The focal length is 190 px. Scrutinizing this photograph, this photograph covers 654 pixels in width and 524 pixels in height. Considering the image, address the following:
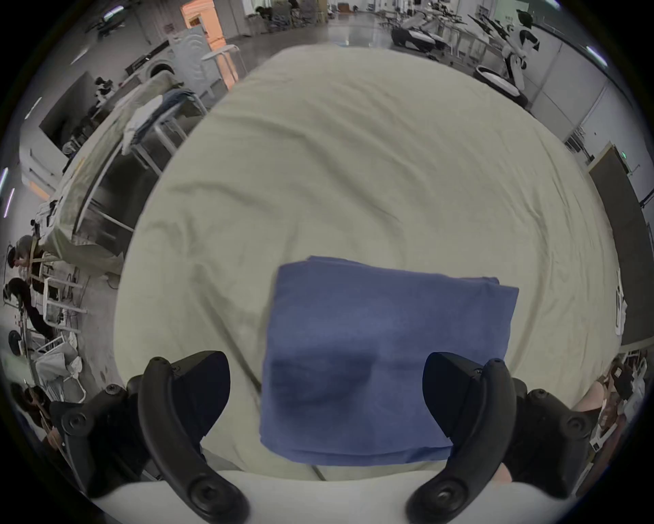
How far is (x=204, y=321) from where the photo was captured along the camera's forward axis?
0.550 feet

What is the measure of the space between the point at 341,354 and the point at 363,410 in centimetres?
6.1

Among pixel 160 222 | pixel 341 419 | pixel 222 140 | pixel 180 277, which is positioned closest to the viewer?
pixel 341 419

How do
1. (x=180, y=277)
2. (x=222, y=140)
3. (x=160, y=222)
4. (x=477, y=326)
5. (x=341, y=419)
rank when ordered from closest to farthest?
(x=341, y=419) < (x=477, y=326) < (x=180, y=277) < (x=160, y=222) < (x=222, y=140)

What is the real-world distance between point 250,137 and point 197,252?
0.667 feet

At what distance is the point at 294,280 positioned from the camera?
0.583ft

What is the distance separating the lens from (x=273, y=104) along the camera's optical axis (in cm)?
28.7

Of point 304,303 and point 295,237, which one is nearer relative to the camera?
point 304,303

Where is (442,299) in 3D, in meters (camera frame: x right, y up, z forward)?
(0.118, -0.037, 0.172)

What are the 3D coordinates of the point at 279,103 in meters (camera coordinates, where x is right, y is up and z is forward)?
(-0.092, 0.309, 0.286)

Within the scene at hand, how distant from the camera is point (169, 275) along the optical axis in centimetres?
19.0

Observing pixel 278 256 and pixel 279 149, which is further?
pixel 279 149

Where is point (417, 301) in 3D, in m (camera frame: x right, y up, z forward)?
(0.087, -0.037, 0.171)

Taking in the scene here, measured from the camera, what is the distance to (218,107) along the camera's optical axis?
1.025ft

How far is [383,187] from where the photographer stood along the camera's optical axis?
0.705 ft

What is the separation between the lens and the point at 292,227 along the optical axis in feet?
0.67

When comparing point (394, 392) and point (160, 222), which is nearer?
point (394, 392)

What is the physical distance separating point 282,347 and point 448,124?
448 millimetres

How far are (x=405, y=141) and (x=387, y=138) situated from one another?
2.8cm

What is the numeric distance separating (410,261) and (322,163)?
163mm

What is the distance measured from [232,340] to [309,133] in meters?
0.29

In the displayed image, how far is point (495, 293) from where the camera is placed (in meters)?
0.17

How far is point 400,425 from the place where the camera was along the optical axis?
136 millimetres
